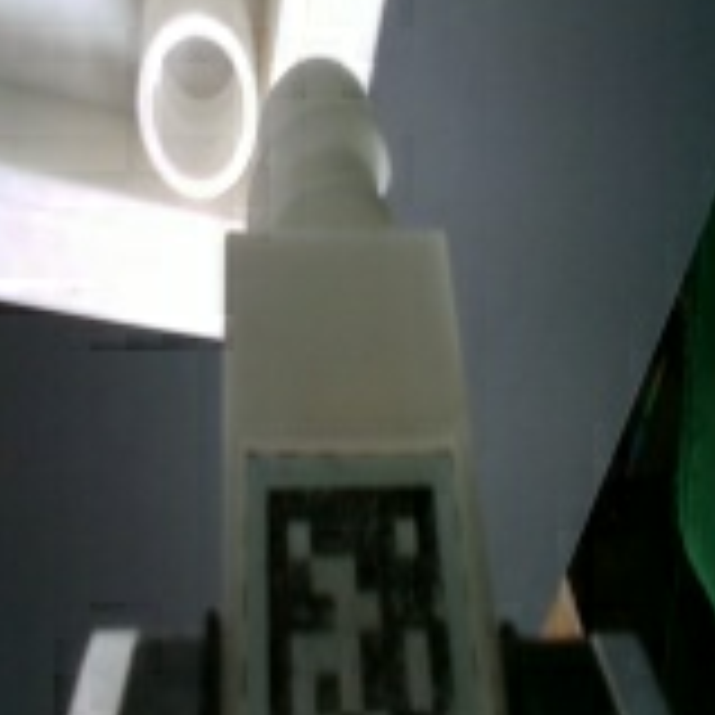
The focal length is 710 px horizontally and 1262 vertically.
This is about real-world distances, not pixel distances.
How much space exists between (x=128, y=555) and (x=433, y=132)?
0.157 metres

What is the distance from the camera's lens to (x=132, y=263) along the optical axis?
0.678ft

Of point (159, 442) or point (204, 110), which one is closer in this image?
point (204, 110)

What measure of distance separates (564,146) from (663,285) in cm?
6.2

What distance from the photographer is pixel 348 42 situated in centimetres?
19.1

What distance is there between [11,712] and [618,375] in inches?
10.84

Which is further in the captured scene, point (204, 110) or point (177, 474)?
point (177, 474)

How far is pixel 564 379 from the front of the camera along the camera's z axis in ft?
0.970

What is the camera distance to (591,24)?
23.8 centimetres

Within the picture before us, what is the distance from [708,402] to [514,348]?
0.278 m

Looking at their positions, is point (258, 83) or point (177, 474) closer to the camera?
point (258, 83)

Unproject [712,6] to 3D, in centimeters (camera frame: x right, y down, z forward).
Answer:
(11.9, -6.6, 24.4)

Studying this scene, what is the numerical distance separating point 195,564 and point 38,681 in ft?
0.259

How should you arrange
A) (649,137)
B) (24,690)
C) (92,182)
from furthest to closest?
(24,690) → (649,137) → (92,182)

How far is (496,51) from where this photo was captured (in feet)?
0.774

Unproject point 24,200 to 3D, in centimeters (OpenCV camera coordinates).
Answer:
(-9.3, -2.5, 19.4)

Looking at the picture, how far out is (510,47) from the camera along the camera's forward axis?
0.776ft

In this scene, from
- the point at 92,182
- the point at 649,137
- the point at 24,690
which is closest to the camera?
the point at 92,182

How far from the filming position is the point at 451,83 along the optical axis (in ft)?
0.778

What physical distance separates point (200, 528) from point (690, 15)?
0.210 meters

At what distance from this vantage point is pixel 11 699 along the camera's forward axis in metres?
0.310

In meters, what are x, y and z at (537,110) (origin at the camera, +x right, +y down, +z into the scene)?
(0.062, -0.048, 0.247)

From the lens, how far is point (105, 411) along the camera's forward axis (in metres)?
0.261
